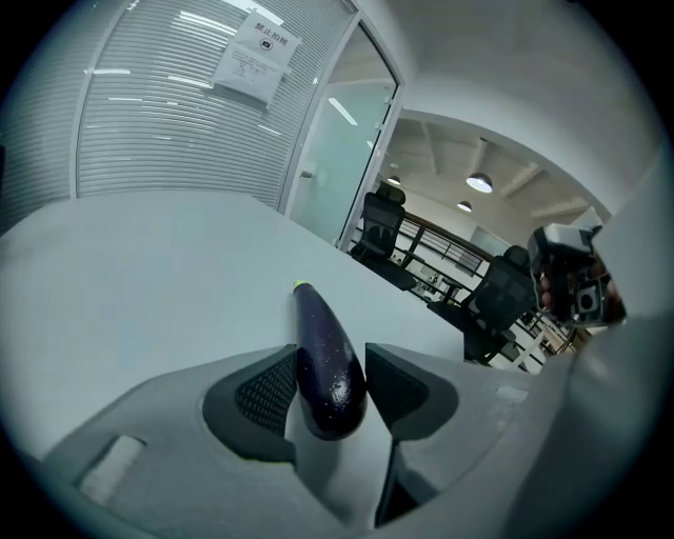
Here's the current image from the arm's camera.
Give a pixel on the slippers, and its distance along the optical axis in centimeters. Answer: Slippers not found.
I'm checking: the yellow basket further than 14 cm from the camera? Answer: Not found.
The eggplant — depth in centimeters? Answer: Around 10.7 cm.
